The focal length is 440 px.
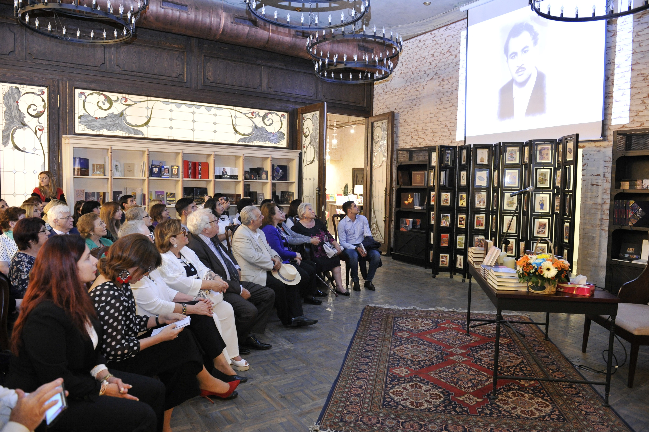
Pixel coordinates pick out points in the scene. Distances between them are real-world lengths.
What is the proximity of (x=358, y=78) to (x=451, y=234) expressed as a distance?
4.55 metres

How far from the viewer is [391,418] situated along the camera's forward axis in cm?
305

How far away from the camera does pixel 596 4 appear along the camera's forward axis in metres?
6.66

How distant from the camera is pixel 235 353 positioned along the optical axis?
3818 millimetres

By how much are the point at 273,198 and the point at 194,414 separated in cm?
650

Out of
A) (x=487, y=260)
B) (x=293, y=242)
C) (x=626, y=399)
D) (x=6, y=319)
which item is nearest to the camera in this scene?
(x=6, y=319)

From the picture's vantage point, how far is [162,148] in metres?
7.90

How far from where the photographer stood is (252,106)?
9.19 metres

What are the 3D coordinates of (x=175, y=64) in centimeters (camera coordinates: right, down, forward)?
(-282, -287, 827)

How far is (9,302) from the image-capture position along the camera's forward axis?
123 inches

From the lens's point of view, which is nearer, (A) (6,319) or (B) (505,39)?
(A) (6,319)

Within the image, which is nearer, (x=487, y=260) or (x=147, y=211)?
(x=487, y=260)

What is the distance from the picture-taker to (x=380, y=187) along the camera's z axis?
10.6 meters

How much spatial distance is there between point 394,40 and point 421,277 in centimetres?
458

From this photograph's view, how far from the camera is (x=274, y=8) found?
8.27 metres

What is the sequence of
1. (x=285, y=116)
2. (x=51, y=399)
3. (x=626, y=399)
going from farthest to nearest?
(x=285, y=116) > (x=626, y=399) > (x=51, y=399)

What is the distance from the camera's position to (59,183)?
7.38 metres

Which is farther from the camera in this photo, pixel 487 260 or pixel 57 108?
pixel 57 108

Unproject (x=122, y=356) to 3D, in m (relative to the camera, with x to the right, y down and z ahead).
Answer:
(-1.12, 0.78, 2.43)

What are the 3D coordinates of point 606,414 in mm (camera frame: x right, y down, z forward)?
(2026, 1427, 3137)

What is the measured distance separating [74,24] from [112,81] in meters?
1.00

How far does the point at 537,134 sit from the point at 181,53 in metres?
6.72

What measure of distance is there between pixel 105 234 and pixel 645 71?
7.66 m
